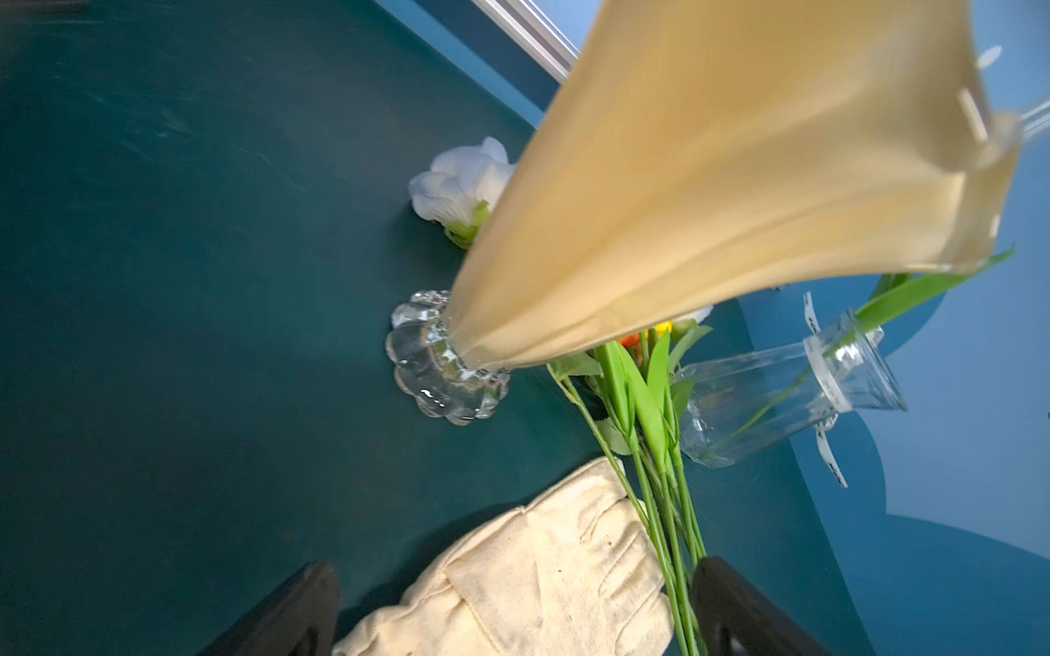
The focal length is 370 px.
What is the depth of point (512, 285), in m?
0.155
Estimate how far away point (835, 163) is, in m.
0.081
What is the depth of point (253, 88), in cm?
22.5
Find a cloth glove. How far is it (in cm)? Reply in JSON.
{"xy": [540, 579], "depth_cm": 22.0}
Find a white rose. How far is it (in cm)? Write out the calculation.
Position in the image: (459, 182)
Endpoints: (433, 221), (493, 137)
Size in the image = sqrt((493 - 433)**2 + (221 - 137)**2) = 103 px
True size ~ 7.1 cm
Depth = focal length * true size / size in the image = 370 * 7.1 / 103 = 25.5 cm
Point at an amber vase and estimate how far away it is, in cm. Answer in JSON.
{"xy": [738, 188], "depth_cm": 9.3}
